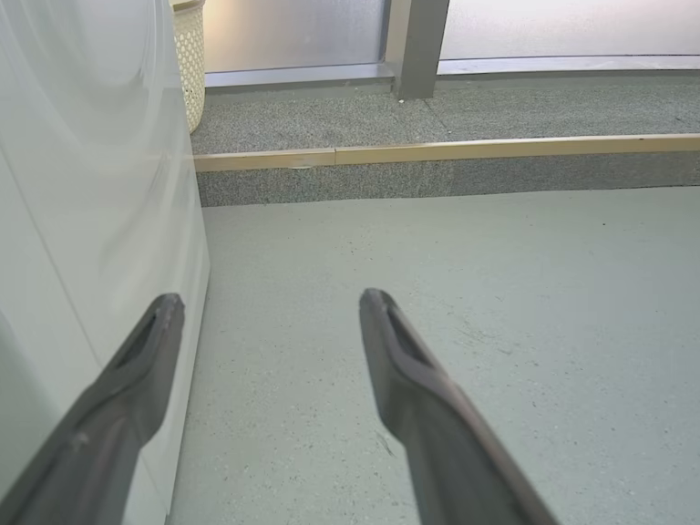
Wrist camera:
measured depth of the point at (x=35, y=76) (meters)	0.20
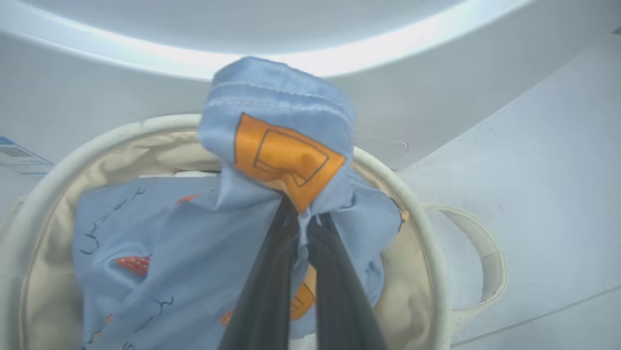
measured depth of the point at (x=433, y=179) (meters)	0.49
